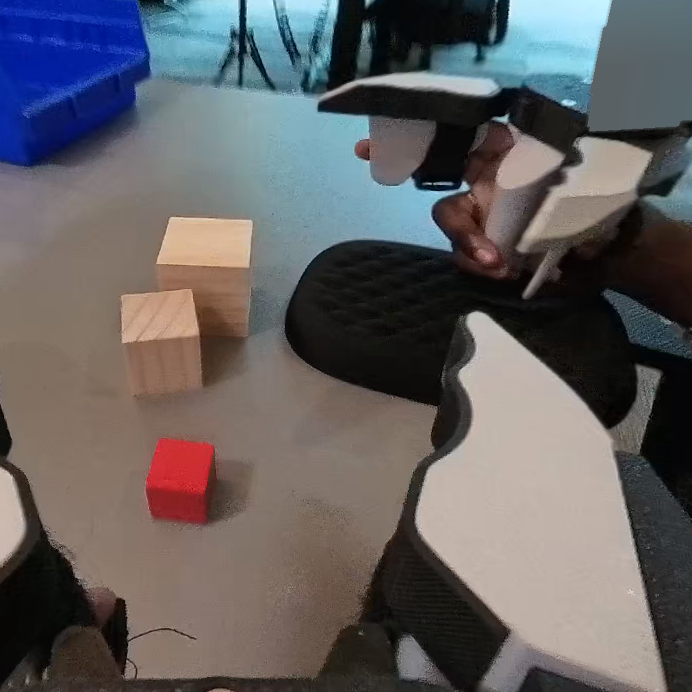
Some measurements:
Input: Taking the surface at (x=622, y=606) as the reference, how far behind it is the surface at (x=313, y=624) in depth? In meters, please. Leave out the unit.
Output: 0.140
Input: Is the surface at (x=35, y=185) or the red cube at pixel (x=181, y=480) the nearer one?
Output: red cube at pixel (x=181, y=480)
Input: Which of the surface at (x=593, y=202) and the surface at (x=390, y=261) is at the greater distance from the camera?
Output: surface at (x=390, y=261)
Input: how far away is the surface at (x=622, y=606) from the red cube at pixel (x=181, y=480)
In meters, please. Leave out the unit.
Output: 0.178
